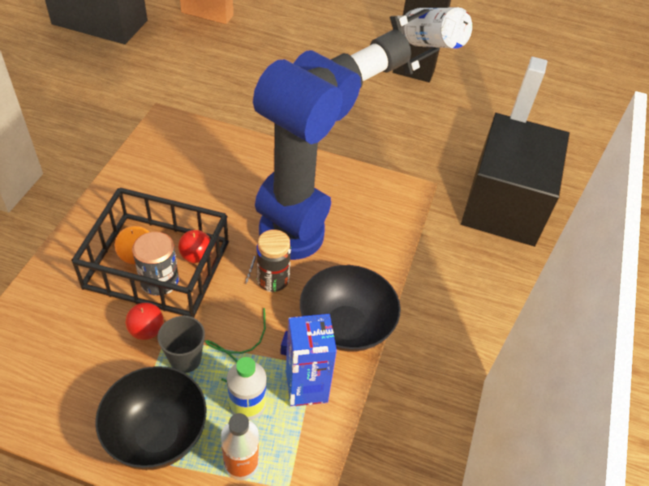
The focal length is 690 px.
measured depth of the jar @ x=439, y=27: 1400 millimetres
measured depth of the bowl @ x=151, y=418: 1150 millimetres
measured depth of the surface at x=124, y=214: 1413 millimetres
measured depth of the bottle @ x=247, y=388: 1089 millimetres
